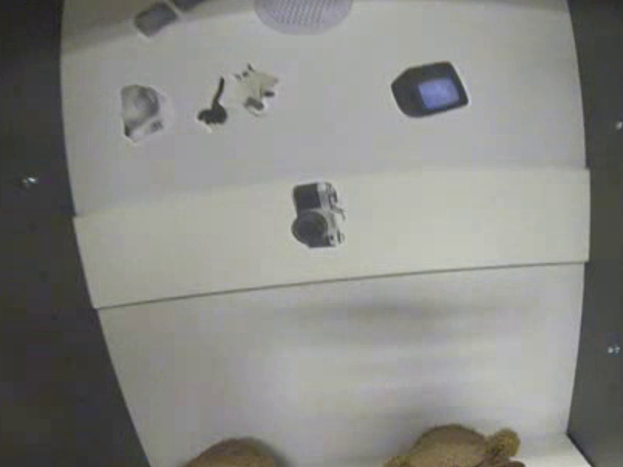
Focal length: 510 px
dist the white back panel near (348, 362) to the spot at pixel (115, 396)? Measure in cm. 17cm
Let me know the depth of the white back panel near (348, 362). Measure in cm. 33cm
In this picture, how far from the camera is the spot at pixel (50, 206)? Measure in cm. 30cm
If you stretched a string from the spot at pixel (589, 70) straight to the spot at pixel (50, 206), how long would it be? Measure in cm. 36cm
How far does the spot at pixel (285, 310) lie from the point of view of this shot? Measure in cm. 33cm
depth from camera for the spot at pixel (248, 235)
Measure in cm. 33cm
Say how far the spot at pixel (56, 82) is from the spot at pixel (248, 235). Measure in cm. 19cm
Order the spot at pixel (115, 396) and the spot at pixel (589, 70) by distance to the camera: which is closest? the spot at pixel (589, 70)
